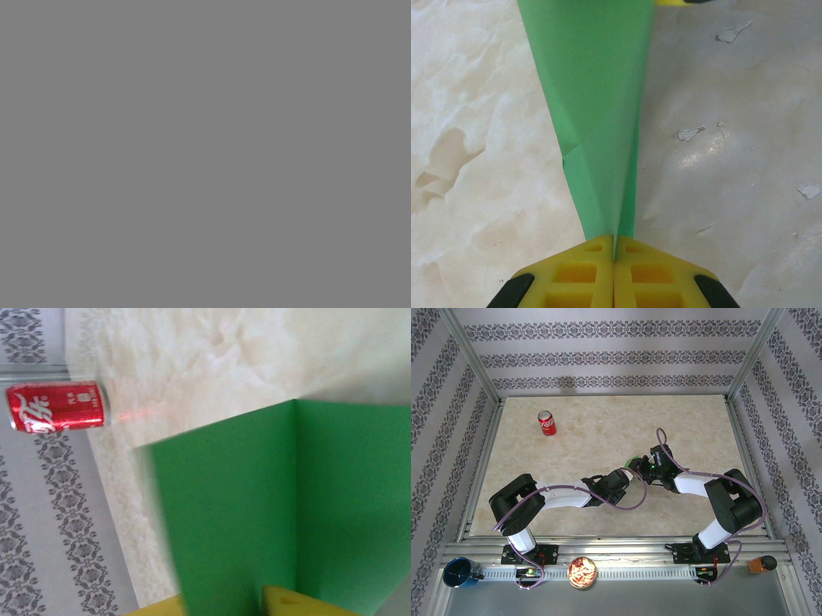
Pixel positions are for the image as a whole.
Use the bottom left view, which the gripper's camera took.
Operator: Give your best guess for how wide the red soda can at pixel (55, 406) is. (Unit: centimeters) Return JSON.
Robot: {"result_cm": 6.5}
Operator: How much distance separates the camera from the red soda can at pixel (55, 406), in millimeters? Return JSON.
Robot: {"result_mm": 374}
